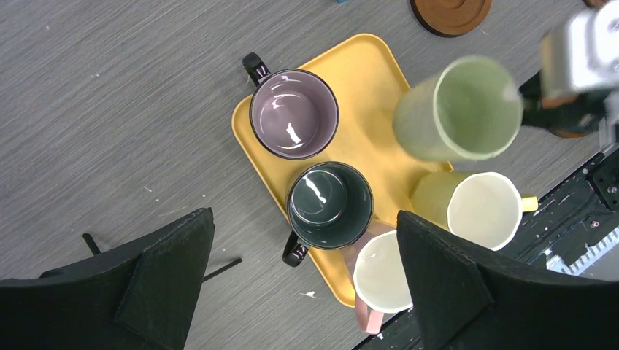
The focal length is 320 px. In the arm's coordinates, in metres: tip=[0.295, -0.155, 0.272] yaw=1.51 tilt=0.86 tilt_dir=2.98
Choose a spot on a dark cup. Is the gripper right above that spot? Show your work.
Dark cup: pixel (329, 204)
Going straight down, the gripper lands at: (284, 189)
Offset right in the picture ≈ 0.058 m
Offset up in the picture ≈ -0.021 m
Picture right, in the arm's axes = (cos(yaw), sin(yaw)) = (cos(1.51), sin(1.51)) = (0.061, 0.998)
Picture up, in the arm's axes = (-sin(yaw), cos(yaw)) = (-0.998, 0.061)
Move = offset right · picture right + offset up · picture up = 0.058 · (0.061, 0.998) + (-0.021) · (-0.998, 0.061) = (0.024, 0.057) m
New position = tip + move = (0.295, -0.155) + (0.024, 0.057) = (0.319, -0.098) m
Length of the move = √(0.024² + 0.057²) = 0.062 m
Lined up (within 0.02 m)? 0.062 ≥ 0.02, so no
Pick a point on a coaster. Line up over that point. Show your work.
Coaster: pixel (450, 17)
Going straight down, the gripper lands at: (284, 189)
Offset right in the picture ≈ 0.216 m
Offset up in the picture ≈ 0.222 m
Picture right, in the arm's axes = (cos(yaw), sin(yaw)) = (cos(1.51), sin(1.51)) = (0.061, 0.998)
Picture up, in the arm's axes = (-sin(yaw), cos(yaw)) = (-0.998, 0.061)
Move = offset right · picture right + offset up · picture up = 0.216 · (0.061, 0.998) + 0.222 · (-0.998, 0.061) = (-0.208, 0.229) m
New position = tip + move = (0.295, -0.155) + (-0.208, 0.229) = (0.087, 0.074) m
Length of the move = √((-0.208)² + 0.229²) = 0.309 m
Lined up already (within 0.02 m)? 0.309 ≥ 0.02, so no
